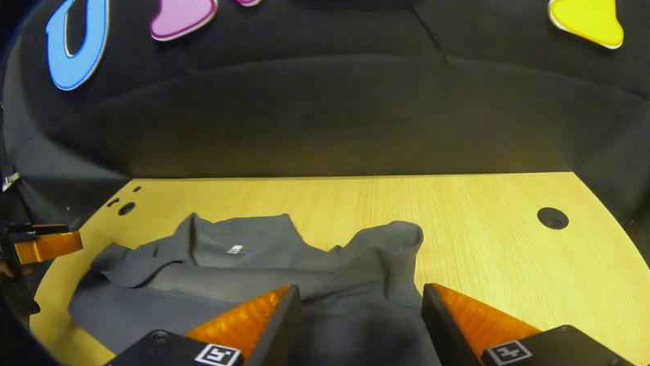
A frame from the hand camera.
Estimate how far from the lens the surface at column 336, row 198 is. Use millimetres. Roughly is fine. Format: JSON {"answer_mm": 416}
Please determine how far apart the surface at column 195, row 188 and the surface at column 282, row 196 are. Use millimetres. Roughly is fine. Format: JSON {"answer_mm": 220}
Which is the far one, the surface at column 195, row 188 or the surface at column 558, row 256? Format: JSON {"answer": "surface at column 195, row 188"}
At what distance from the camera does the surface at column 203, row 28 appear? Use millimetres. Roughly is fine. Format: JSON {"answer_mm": 256}
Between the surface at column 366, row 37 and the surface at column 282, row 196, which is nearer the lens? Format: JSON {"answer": "surface at column 366, row 37"}
